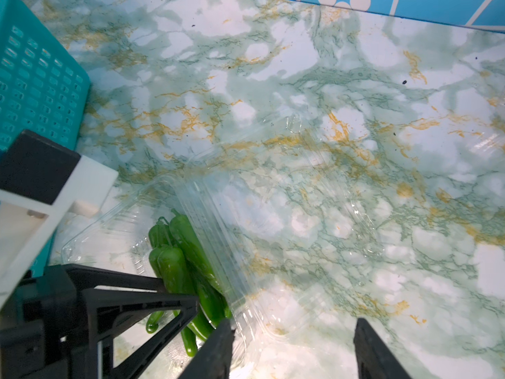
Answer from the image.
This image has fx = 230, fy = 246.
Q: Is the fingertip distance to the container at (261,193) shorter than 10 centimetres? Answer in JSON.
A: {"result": false}
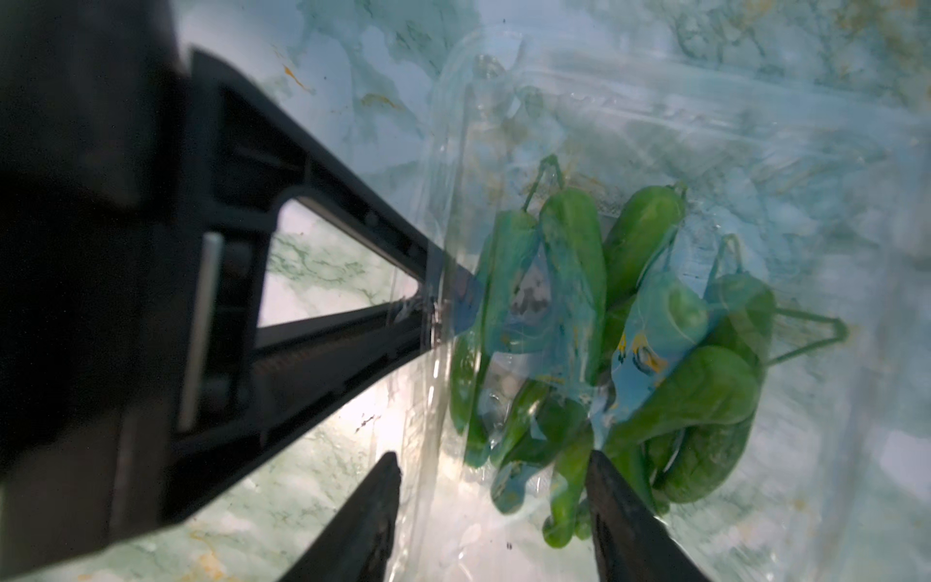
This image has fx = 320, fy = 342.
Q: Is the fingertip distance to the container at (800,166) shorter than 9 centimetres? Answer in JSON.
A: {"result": false}
